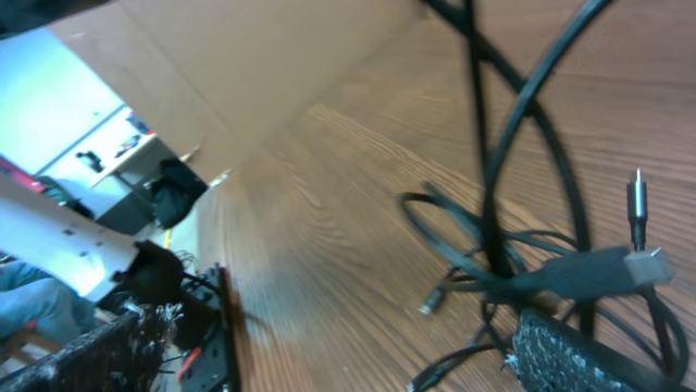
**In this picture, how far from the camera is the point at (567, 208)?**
0.338 m

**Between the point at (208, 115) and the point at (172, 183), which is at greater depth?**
the point at (172, 183)

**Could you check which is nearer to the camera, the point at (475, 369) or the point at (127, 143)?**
the point at (475, 369)

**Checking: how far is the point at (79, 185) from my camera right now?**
3.647 m

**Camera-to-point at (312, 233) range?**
0.547 m

